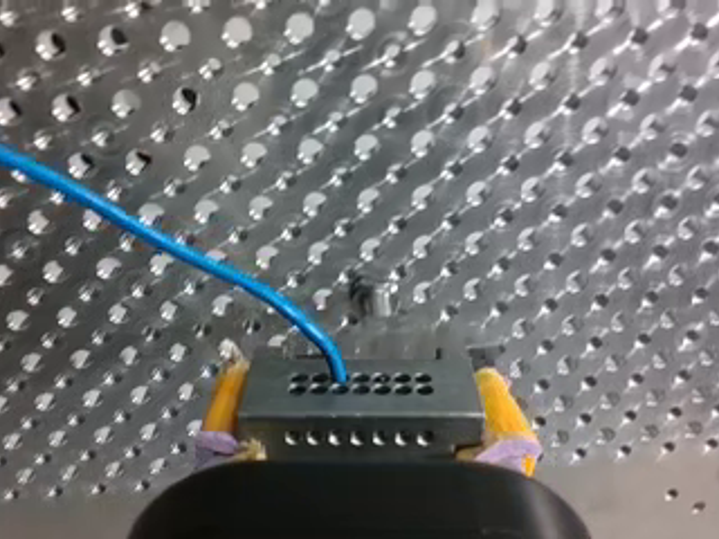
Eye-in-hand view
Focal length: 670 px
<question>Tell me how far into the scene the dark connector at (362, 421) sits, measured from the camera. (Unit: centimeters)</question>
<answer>About 14 cm.</answer>
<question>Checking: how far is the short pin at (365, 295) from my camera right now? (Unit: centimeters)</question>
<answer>I'd say 26 cm.</answer>
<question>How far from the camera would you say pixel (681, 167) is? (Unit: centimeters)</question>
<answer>Depth: 25 cm.</answer>
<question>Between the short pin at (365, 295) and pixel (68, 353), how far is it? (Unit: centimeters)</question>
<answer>Close to 12 cm.</answer>
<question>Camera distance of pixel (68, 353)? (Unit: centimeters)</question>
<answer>About 27 cm.</answer>
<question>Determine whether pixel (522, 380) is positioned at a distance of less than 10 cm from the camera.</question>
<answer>no</answer>
